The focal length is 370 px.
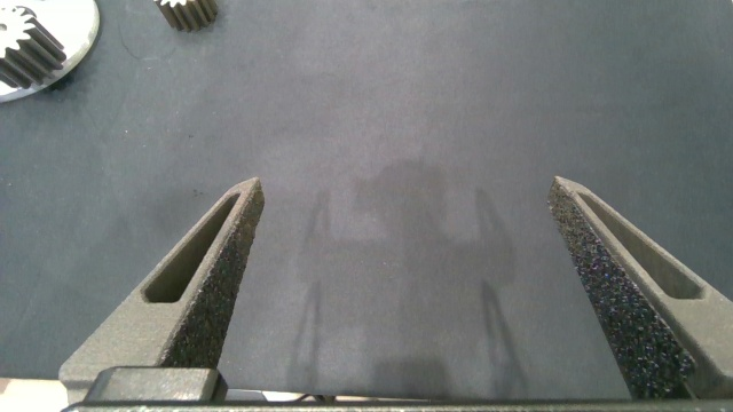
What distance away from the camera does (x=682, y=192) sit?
0.242 metres

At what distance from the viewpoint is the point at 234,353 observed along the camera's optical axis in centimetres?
21.3

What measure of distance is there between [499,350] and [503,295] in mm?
31

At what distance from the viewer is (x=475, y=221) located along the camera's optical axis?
238 millimetres

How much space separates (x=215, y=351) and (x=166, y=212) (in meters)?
0.190

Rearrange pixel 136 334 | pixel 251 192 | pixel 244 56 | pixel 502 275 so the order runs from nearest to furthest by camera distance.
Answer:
pixel 136 334 → pixel 251 192 → pixel 502 275 → pixel 244 56

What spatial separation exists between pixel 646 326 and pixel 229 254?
9.8 centimetres

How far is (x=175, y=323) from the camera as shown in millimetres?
72

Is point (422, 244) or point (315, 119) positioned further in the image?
point (315, 119)

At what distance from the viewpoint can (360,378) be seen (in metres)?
0.207

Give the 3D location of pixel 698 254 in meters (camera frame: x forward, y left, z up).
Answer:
(0.227, -0.201, -0.030)

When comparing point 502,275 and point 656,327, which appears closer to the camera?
point 656,327

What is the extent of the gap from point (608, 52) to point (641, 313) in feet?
0.916

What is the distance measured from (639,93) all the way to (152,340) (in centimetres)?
33.0

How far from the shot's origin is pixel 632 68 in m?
0.279

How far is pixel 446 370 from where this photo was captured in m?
0.207

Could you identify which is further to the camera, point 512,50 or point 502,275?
point 512,50

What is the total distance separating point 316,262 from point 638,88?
264mm

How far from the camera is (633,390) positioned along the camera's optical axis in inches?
3.27

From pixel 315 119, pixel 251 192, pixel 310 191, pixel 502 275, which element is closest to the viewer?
pixel 251 192

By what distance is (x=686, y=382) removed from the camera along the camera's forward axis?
0.225 feet

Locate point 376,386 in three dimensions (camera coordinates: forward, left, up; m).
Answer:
(0.205, -0.003, -0.100)

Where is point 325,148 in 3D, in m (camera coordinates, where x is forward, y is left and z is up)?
(0.260, 0.032, 0.041)
